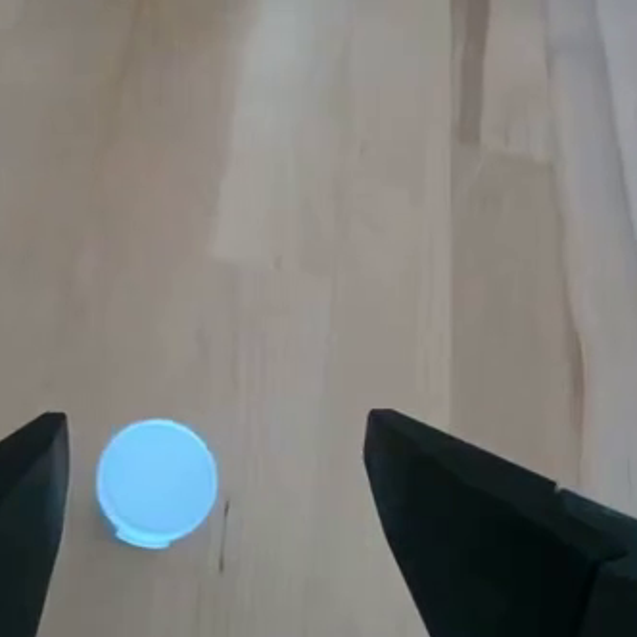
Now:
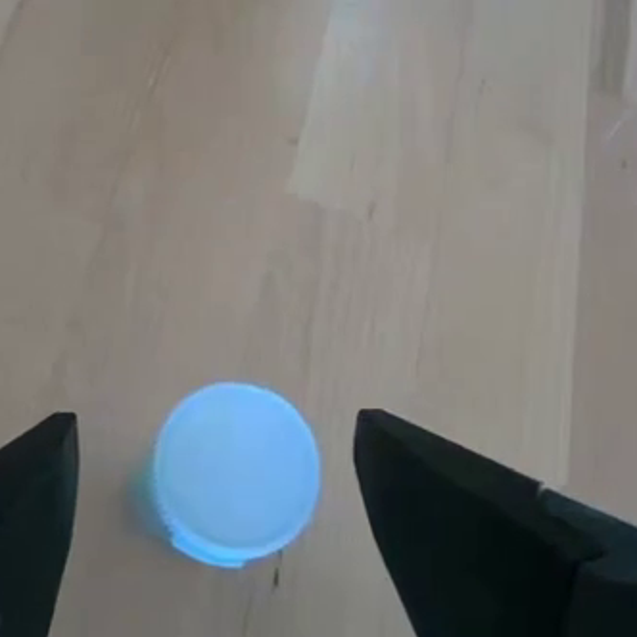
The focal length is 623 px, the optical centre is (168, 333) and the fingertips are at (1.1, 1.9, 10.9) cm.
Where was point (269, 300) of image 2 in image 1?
[199, 345]
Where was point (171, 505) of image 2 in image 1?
[113, 509]
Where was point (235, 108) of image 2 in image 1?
[163, 191]
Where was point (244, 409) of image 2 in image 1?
[160, 440]
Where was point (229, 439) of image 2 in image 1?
[150, 461]
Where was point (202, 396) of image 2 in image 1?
[126, 433]
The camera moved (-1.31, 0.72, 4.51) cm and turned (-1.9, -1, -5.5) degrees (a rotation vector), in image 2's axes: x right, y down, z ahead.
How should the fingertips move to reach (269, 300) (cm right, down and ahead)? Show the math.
Same point in image 1: (199, 345)
Lens distortion: small
Without the rotation = (199, 345) rotated by (1.9, 1, 5.5) degrees = (210, 328)
Shift in x = 210 − 269 = -59 px
Pixels from centre = 210 − 168 = 42 px
Depth = (focal length × move right − pixels from centre × move ahead) / shift = (623 × (-1.31) − 42 × 4.51) / (-59) = (-816.13 − 189.42) / (-59) = -1005.55 / (-59) = 17.0 cm
Right of the camera = (x − centre x) × depth / focal length = (269 − 168) × 17.0 / 623 = 2.8 cm
Down from the camera = (y − centre y) × depth / focal length = (300 − 333) × 17.0 / 623 = -0.9 cm
Offset = (right, down, depth) − fingertips = (2.8, -0.9, 17.0) − (1.1, 1.9, 10.9) = (1.7, -2.8, 6.1) cm
Between the fingers? no
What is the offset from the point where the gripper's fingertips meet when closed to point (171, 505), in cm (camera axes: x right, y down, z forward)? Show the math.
Same point in image 1: (113, 509)
Lens distortion: small
Without the rotation = (113, 509) rotated by (1.9, 1, 5.5) degrees = (109, 481)
Shift in x = 109 − 171 = -62 px
Pixels from centre = 109 − 168 = -59 px
Depth = (focal length × move right − pixels from centre × move ahead) / shift = (623 × (-1.31) − (-59) × 4.51) / (-62) = (-816.13 − (-266.09)) / (-62) = -550.04 / (-62) = 8.9 cm
Right of the camera = (x − centre x) × depth / focal length = (171 − 168) × 8.9 / 623 = 0.0 cm
Down from the camera = (y − centre y) × depth / focal length = (505 − 333) × 8.9 / 623 = 2.5 cm
Offset = (right, down, depth) − fingertips = (0.0, 2.5, 8.9) − (1.1, 1.9, 10.9) = (-1.1, 0.6, -2.0) cm
Between the fingers? yes
